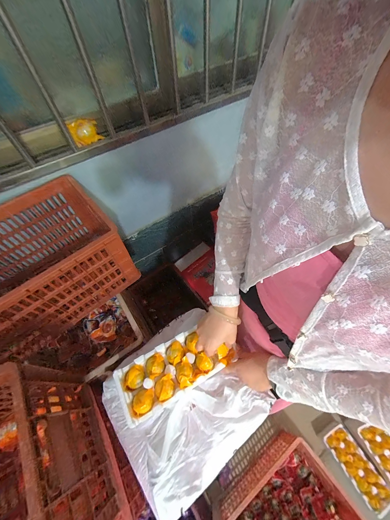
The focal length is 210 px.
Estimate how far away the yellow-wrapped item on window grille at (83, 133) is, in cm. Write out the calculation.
Opposite edges: (69, 133), (96, 122)
Real size: about 8.6 cm
Size in pixels = sqrt((96 - 69)^2 + (133 - 122)^2) = 29 px
Depth = focal length * real size / size in pixels = 210 * 8.6 / 29 = 62.3 cm
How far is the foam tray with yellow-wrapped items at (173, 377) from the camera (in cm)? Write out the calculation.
Opposite edges: (125, 417), (234, 349)
Real size: about 30.6 cm
Size in pixels = sqrt((234 - 125)^2 + (417 - 349)^2) = 128 px
Depth = focal length * real size / size in pixels = 210 * 30.6 / 128 = 50.2 cm
